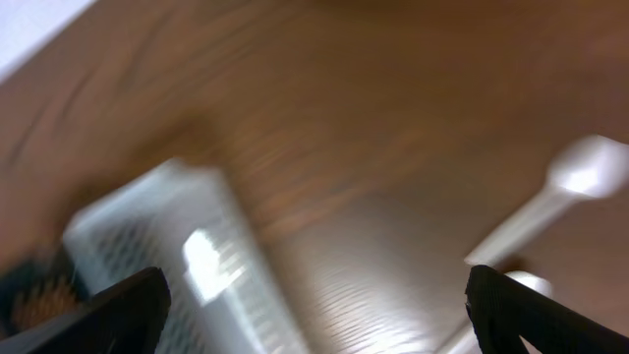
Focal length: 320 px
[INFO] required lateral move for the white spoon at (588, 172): Right
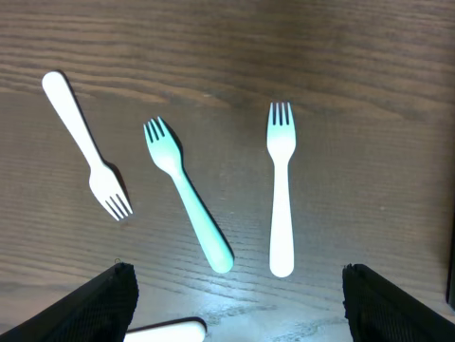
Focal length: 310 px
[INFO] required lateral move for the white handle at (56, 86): Left
